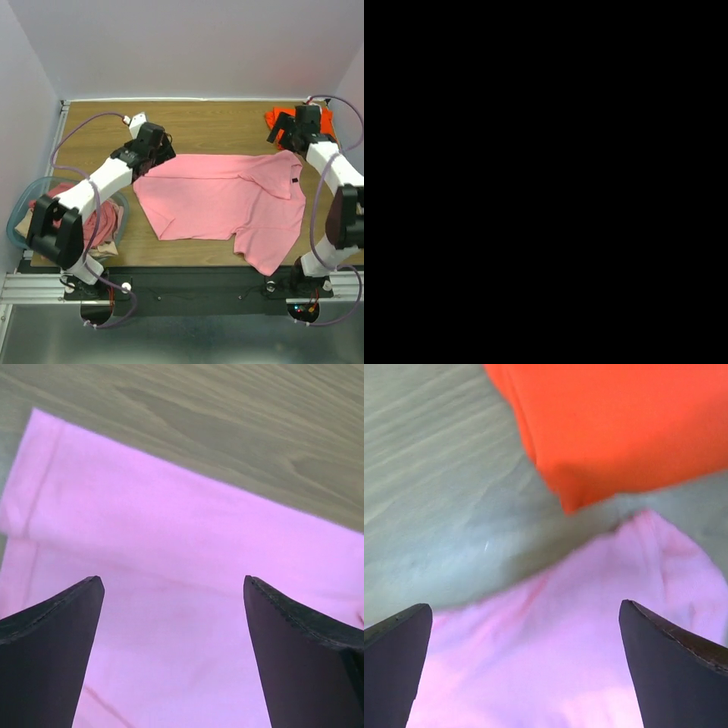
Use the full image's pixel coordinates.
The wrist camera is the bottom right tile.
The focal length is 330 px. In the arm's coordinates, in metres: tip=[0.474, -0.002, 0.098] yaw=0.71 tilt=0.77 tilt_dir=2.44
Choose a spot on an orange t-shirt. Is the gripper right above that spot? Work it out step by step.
Orange t-shirt: pixel (643, 422)
Spot straight below the gripper: (544, 583)
Error right in the picture: about 0.054 m
Error up in the picture: about 0.087 m
Picture right, in the arm's axes = (cos(yaw), sin(yaw)) = (cos(0.71), sin(0.71)) = (0.758, 0.652)
Picture up, in the arm's axes = (-sin(yaw), cos(yaw)) = (-0.652, 0.758)
Move = error right * picture right + error up * picture up = 0.054 * (0.758, 0.652) + 0.087 * (-0.652, 0.758) = (-0.016, 0.101) m
Goal = tip + move = (0.474, -0.002) + (-0.016, 0.101) = (0.458, 0.099) m
Length of the move = sqrt((-0.016)^2 + 0.101^2) = 0.102 m
Lined up (within 0.02 m)? 0.102 >= 0.02, so no
